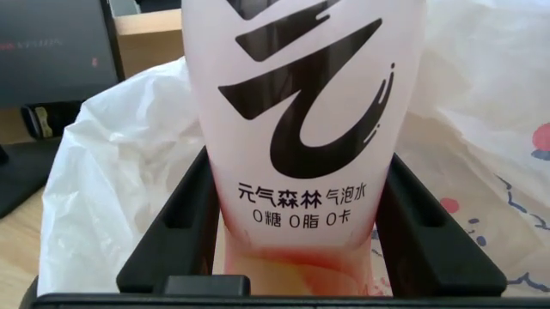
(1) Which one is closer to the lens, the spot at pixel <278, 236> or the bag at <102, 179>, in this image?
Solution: The spot at pixel <278, 236>
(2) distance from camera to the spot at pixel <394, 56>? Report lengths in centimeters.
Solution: 6.3 centimeters
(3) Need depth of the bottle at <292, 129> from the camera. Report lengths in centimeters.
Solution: 6.8 centimeters
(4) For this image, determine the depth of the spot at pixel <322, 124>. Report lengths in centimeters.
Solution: 6.7 centimeters
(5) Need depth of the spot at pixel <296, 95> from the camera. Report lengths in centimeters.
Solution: 6.4 centimeters
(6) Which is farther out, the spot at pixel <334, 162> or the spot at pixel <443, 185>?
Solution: The spot at pixel <443, 185>
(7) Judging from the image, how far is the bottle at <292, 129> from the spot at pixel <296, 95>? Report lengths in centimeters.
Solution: 0.8 centimeters
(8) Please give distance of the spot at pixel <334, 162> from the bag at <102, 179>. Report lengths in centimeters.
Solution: 10.1 centimeters
